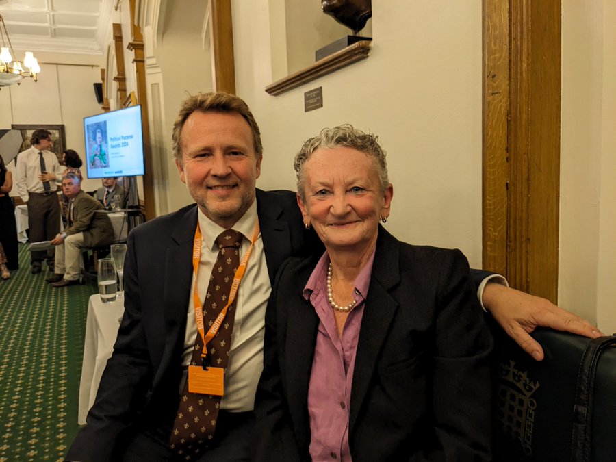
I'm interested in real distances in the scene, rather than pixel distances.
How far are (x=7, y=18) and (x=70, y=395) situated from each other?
8.23m

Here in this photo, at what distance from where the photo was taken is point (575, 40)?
117 cm

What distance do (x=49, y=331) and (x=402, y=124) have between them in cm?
379

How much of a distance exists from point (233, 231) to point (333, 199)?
19.9 inches

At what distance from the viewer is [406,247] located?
1.23 m

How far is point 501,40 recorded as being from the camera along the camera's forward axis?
3.87 feet

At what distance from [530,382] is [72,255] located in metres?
5.45

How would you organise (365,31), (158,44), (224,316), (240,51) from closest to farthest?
(224,316), (365,31), (240,51), (158,44)

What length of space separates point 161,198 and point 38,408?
312 centimetres

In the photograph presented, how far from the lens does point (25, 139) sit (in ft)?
33.4

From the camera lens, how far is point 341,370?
1169mm

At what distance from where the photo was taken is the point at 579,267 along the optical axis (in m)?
1.20

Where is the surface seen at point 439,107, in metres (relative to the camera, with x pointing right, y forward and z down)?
(0.41, 1.43, -0.39)

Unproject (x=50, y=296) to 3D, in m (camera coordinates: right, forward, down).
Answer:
(-2.91, 5.14, 0.73)

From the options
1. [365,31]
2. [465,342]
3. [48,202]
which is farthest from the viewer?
[48,202]

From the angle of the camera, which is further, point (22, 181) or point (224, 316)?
point (22, 181)

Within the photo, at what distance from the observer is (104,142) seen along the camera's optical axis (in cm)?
612

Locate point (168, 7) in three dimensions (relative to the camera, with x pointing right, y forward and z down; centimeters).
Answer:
(-147, 477, -235)

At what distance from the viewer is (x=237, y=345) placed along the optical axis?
1481 mm

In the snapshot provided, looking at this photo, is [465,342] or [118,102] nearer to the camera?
[465,342]

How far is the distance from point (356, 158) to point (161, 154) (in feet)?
15.6

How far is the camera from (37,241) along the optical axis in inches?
255

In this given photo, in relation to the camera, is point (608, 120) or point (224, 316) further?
point (224, 316)
